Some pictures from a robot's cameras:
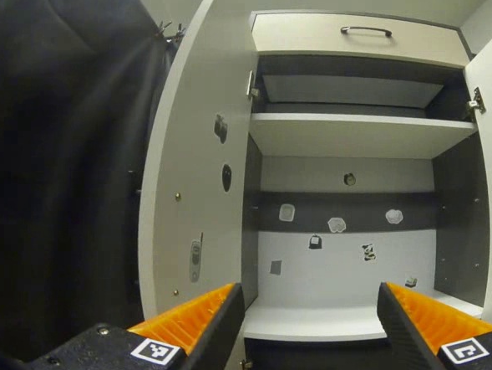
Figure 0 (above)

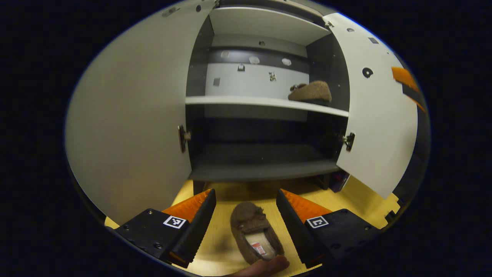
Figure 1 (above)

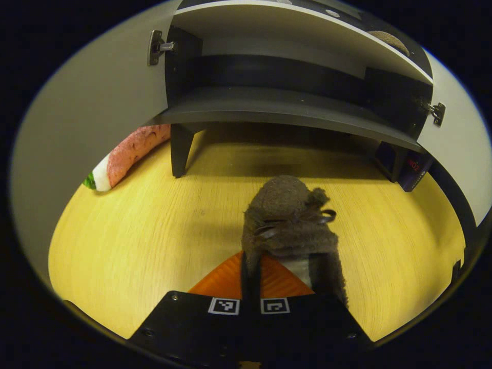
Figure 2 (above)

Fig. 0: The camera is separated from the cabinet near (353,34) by 473mm.
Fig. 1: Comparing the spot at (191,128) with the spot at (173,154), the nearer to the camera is the spot at (173,154).
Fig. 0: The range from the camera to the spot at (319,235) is 655mm.
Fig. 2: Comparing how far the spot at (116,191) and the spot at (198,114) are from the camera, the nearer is the spot at (198,114).
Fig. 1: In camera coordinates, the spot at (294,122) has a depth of 532mm.
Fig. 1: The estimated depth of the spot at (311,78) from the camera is 463mm.
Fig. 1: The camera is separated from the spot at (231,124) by 502mm.
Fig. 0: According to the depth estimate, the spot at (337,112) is 700mm from the camera.
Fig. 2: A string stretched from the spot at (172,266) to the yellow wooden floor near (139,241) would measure 63mm.
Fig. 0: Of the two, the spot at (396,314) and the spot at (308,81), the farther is the spot at (308,81).
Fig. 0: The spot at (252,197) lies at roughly 615mm from the camera.
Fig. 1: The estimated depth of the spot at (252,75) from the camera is 463mm.
